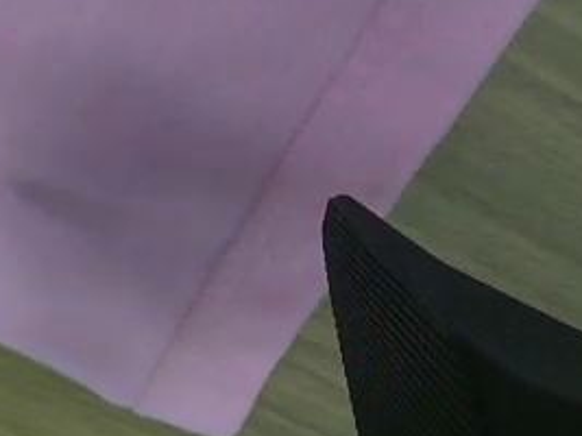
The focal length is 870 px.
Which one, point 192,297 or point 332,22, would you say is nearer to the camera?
point 332,22

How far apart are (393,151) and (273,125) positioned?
0.024m

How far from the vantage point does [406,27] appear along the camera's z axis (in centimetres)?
15.8

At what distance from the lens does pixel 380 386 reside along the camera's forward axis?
0.119m

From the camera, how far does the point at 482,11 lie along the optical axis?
0.158m

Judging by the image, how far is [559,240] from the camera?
0.186 m

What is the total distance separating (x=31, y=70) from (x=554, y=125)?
100 mm

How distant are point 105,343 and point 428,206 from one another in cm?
7.5

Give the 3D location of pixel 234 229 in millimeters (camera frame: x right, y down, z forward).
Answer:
(-12, 2, 177)

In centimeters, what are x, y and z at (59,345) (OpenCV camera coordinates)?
(-5.1, 2.8, 18.9)

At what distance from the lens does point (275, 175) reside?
171 millimetres

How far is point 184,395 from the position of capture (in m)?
0.199

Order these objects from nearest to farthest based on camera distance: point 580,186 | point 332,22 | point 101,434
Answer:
1. point 332,22
2. point 580,186
3. point 101,434

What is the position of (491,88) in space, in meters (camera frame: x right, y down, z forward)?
(0.037, -0.025, 0.166)

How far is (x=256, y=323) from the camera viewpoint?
19.0 cm

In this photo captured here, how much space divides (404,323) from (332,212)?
0.046m

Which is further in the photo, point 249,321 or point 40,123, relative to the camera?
point 249,321

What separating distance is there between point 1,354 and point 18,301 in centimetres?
1.6

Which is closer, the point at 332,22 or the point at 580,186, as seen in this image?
the point at 332,22

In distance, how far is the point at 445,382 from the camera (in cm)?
9.2

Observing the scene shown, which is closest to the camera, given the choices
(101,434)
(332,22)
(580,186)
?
(332,22)

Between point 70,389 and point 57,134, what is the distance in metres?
0.065

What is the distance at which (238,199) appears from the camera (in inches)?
6.83
